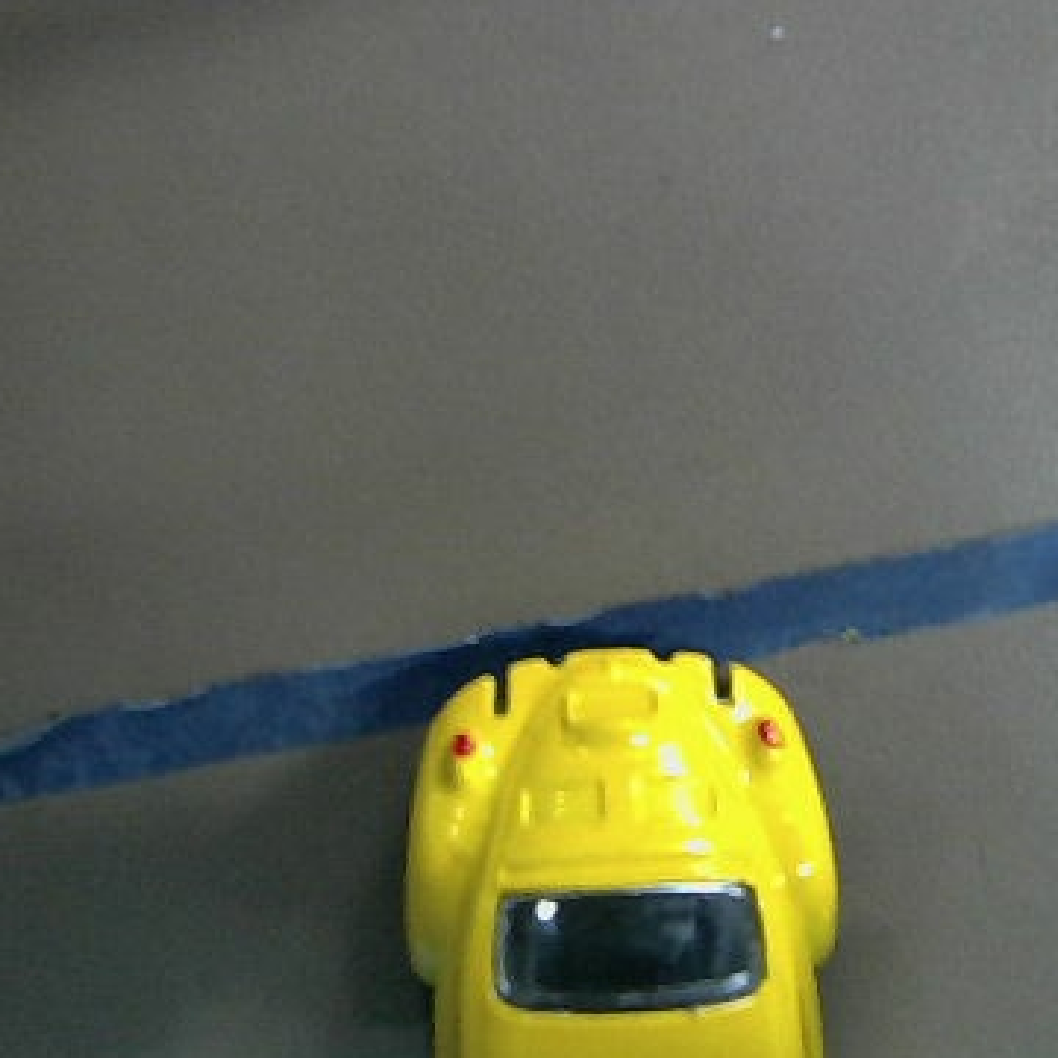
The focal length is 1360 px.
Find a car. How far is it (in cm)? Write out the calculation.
Pixel: (618, 839)
Edges: (407, 881), (836, 881)
Size in the image = 836 - 407 = 429 px
True size ≈ 4.5 cm
Depth = focal length · true size / size in the image = 1360 · 4.5 / 429 = 14.3 cm
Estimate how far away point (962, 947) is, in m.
0.170
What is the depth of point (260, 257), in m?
0.155
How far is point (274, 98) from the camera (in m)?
0.152
